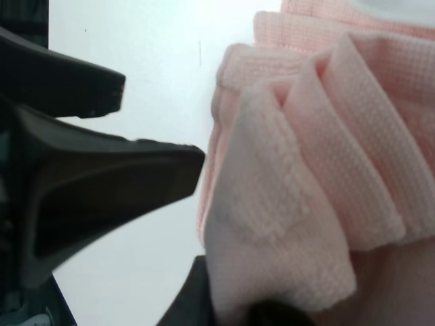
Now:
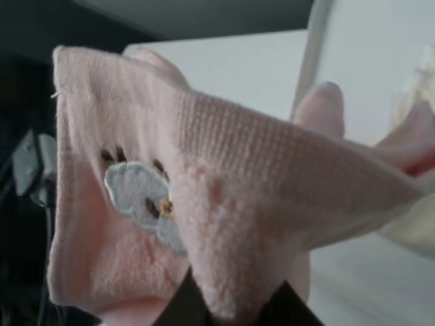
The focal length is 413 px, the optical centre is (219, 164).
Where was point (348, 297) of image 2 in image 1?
out of view
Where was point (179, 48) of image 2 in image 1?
out of view
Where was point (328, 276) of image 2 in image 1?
out of view
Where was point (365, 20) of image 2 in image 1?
out of view
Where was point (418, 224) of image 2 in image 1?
out of view
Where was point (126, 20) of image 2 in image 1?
out of view
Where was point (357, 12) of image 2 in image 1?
out of view
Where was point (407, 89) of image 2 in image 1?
out of view
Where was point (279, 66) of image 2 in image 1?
out of view
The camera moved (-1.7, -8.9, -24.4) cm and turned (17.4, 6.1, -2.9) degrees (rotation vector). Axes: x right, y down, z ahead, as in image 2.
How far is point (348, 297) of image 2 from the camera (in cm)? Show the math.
In image 1: out of view, so can't triangulate
Depth by eye ≈ 33.7 cm
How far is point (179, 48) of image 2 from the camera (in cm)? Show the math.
In image 1: out of view, so can't triangulate
Depth by eye ≈ 52.9 cm
